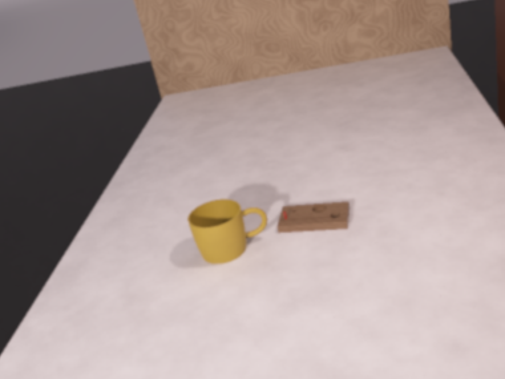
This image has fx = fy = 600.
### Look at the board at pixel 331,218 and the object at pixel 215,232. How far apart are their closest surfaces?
0.9 in

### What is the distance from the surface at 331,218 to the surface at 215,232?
7.9 in

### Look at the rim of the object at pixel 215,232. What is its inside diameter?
3.3 in

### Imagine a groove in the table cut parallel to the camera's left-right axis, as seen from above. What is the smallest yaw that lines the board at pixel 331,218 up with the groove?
11 degrees

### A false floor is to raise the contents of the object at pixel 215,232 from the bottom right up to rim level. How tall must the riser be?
2.6 in

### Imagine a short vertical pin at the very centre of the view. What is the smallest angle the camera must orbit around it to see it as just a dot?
62 degrees

